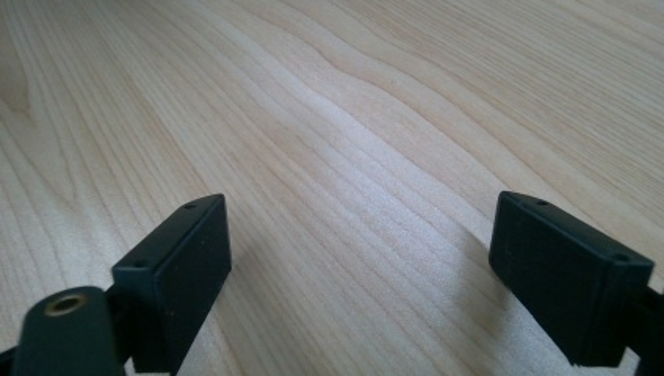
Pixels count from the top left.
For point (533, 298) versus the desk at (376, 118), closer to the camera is point (533, 298).
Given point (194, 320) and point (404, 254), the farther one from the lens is point (404, 254).
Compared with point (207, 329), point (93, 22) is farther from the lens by 0.063 meters.
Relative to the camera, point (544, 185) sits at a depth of 0.115 meters.
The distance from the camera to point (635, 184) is 0.115 meters.
